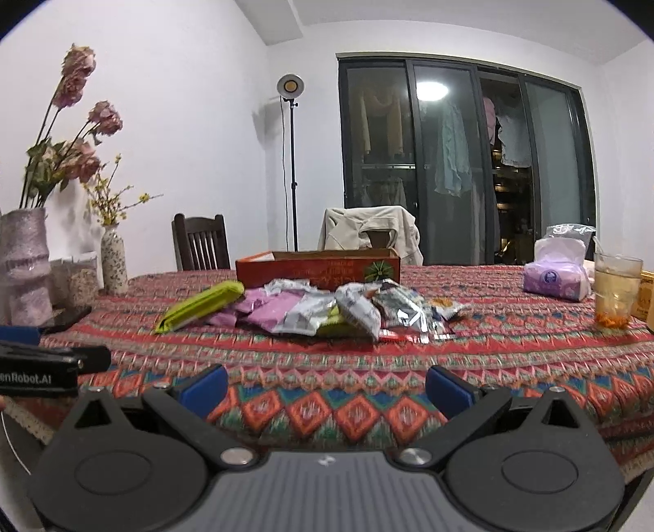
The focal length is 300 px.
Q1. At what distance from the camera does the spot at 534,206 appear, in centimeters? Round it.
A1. 202 cm

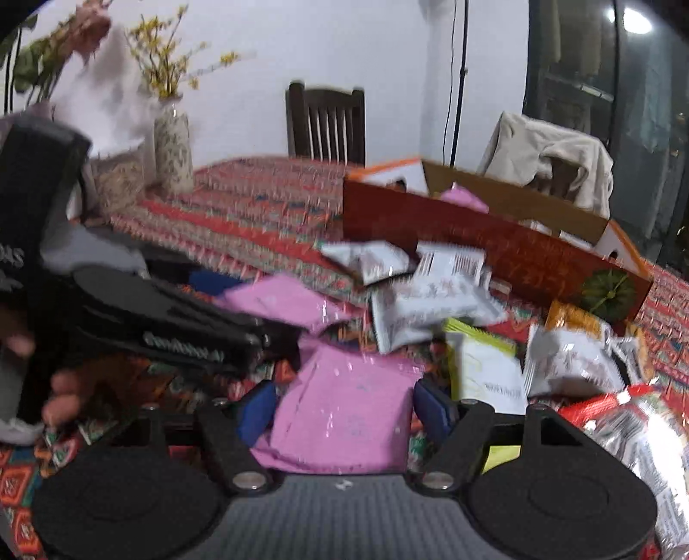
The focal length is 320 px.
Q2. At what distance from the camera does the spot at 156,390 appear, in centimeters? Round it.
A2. 17 cm

